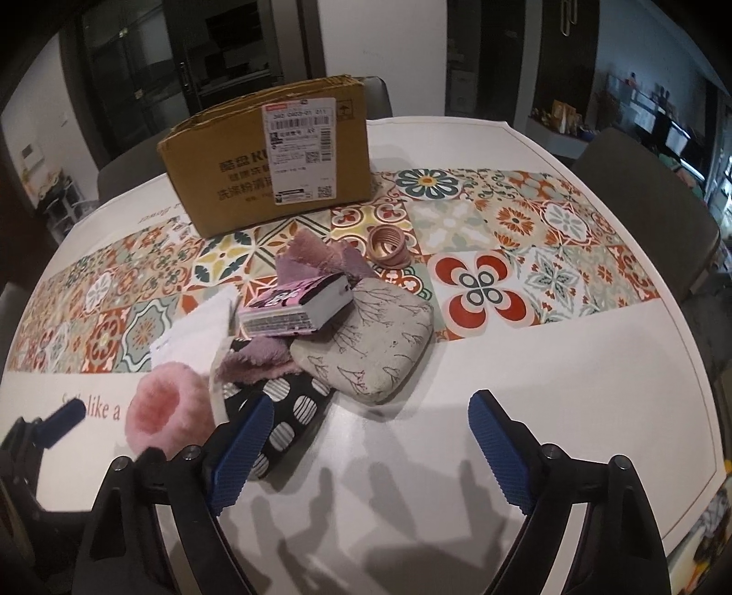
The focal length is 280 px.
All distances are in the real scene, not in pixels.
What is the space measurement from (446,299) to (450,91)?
11.538 feet

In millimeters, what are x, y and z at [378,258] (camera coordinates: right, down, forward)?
(7, -52, 253)

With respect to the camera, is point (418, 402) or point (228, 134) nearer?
point (418, 402)

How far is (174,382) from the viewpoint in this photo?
15.9cm

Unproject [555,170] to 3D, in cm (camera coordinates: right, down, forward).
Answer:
(35.0, -27.4, 39.6)

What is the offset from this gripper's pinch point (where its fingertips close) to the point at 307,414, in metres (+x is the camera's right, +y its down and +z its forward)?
(-0.042, 0.028, 0.043)

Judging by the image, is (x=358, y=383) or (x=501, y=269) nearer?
(x=358, y=383)

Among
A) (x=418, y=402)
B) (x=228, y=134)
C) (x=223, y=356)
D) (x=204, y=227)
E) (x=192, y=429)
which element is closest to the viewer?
(x=192, y=429)

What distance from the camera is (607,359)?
0.194 meters

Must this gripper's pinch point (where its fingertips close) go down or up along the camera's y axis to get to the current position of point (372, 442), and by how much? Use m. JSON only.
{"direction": "down", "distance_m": 0.050}

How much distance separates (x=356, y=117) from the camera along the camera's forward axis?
23.7 centimetres

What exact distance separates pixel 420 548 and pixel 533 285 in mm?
248

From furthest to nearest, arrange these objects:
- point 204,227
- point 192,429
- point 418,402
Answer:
1. point 204,227
2. point 418,402
3. point 192,429

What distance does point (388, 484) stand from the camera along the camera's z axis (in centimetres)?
16.2

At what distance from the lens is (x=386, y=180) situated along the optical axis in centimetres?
36.5

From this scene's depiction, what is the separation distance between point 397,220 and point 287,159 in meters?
0.141

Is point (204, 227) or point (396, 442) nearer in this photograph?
point (396, 442)

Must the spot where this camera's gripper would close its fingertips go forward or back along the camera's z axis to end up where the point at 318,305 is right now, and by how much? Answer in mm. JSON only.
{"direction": "forward", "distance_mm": 42}

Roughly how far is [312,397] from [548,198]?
412 millimetres

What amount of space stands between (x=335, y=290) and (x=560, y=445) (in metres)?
0.205

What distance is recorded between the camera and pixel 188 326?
0.241 metres

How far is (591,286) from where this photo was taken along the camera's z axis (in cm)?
24.1

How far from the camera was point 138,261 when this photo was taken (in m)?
0.320

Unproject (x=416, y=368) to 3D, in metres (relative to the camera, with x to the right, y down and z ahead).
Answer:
(0.035, 0.040, 0.209)

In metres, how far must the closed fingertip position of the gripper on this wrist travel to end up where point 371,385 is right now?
0.035

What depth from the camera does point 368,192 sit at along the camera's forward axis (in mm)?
321

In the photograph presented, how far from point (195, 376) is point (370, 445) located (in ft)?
0.429
